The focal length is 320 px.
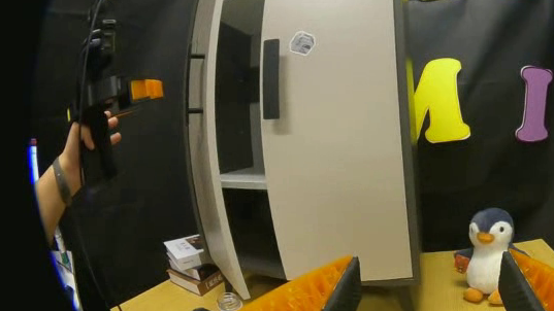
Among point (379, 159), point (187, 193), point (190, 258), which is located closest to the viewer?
point (379, 159)

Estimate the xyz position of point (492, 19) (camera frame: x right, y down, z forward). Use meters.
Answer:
(0.641, -0.525, 0.738)

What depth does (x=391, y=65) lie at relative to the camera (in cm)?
42.7

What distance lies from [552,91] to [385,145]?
76.0 centimetres

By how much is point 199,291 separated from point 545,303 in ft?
2.572

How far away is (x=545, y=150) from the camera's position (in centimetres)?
71.1

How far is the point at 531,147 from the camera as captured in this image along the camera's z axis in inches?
28.84

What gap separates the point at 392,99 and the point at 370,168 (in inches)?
4.76

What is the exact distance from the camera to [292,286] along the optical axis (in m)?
0.126

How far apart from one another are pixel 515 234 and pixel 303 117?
86.6 centimetres

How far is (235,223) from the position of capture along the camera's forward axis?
31.30 inches

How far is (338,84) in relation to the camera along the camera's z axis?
1.496 ft

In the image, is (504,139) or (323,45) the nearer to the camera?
(323,45)

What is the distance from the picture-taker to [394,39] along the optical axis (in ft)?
1.385

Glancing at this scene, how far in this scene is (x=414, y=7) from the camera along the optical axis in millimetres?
856

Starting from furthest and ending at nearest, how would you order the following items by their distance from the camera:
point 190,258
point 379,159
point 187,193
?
1. point 187,193
2. point 190,258
3. point 379,159

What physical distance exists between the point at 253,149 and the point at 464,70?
706 millimetres

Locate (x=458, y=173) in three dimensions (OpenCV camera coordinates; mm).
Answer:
(554, 67, 844)

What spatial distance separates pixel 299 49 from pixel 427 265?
662 mm

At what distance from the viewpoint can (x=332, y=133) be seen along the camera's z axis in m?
0.464

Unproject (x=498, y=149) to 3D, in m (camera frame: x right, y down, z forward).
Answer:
(0.672, -0.019, 0.782)

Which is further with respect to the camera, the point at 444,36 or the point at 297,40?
the point at 444,36
